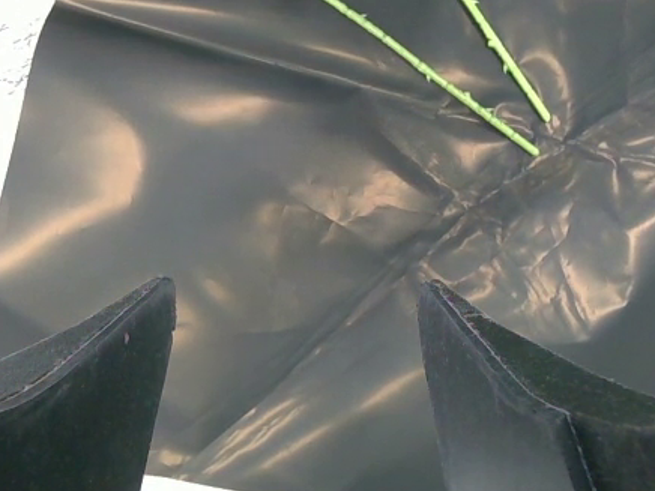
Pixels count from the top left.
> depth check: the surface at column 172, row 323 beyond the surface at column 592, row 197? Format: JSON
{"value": false}
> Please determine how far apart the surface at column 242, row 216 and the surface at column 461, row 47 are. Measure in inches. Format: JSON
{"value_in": 7}
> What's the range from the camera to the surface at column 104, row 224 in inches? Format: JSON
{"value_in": 13}
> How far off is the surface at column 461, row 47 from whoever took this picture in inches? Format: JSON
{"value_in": 14}
